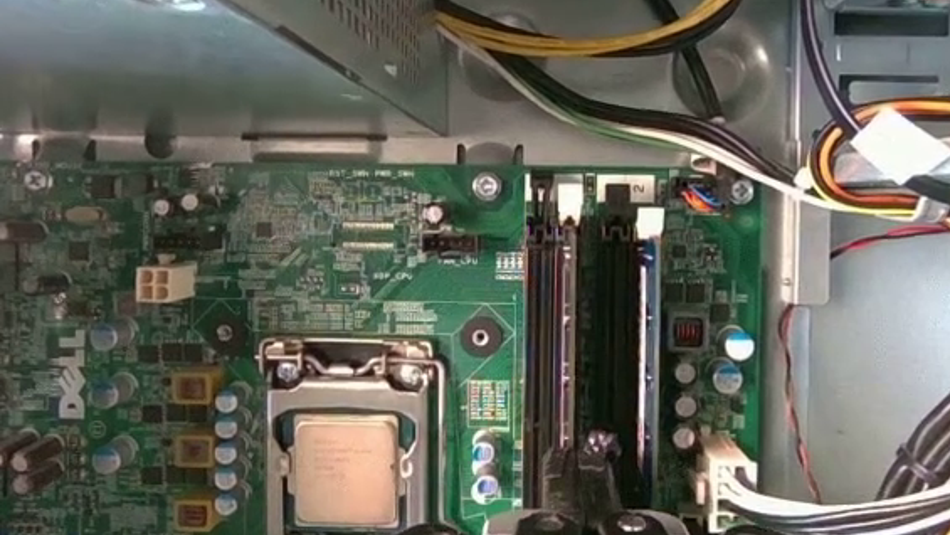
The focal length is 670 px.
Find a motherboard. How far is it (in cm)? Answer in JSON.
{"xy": [271, 367], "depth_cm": 19.1}
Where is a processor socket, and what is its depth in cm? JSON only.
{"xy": [345, 456], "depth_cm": 18.8}
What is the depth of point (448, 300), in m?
0.192
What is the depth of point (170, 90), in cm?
12.2
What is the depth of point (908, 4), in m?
0.189
